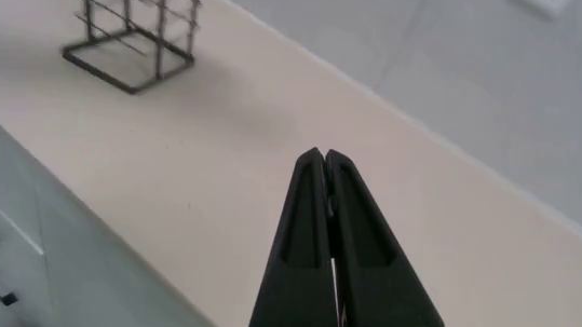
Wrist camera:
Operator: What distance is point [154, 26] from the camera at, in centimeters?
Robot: 52.9 centimeters
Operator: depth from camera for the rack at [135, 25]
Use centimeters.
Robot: 51.3 centimeters
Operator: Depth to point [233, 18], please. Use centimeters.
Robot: 64.3 centimeters
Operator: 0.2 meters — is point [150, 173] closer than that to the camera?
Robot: nope
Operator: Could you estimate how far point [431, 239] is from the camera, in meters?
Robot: 0.420 meters
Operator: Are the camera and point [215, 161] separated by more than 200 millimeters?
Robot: yep
